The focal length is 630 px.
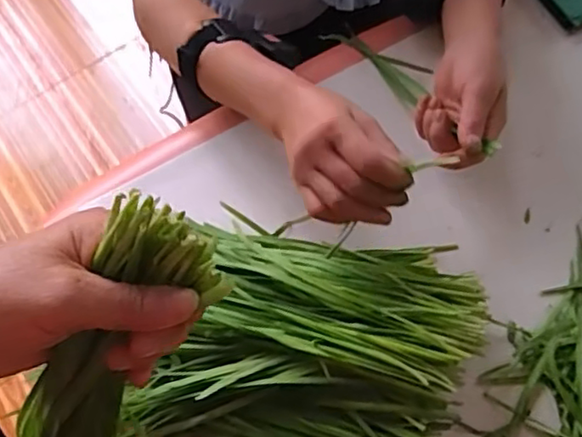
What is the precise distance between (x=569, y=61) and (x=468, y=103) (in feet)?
0.616

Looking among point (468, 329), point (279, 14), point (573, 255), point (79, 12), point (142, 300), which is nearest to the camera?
point (142, 300)

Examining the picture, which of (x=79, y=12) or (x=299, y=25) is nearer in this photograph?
(x=299, y=25)

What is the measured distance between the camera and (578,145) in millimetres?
601

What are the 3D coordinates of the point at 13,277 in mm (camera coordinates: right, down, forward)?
(-116, 25, 266)

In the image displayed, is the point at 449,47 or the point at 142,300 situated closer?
the point at 142,300

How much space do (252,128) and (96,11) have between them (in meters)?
1.326

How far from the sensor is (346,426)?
479 millimetres

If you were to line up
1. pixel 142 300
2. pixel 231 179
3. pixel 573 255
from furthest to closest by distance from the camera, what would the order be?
pixel 231 179 > pixel 573 255 > pixel 142 300

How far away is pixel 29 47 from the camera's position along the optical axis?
163.9 cm

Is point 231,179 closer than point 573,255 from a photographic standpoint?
No

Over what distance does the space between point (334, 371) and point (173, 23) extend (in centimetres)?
36.2

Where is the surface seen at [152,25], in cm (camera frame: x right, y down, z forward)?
(-13.5, -18.7, 62.3)

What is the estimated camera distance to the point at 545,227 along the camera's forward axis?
1.860ft

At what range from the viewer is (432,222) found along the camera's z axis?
22.42 inches

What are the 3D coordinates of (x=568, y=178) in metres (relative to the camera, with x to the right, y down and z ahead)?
(0.258, -0.037, 0.585)

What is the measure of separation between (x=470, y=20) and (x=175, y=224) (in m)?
0.406

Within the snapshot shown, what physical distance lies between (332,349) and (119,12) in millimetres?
1530

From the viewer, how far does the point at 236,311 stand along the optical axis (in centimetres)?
50.2

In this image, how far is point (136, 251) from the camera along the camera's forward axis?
281mm

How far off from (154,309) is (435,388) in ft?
0.836

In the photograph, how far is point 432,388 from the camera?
459 millimetres

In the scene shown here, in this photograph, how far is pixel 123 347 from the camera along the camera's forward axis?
0.297 metres
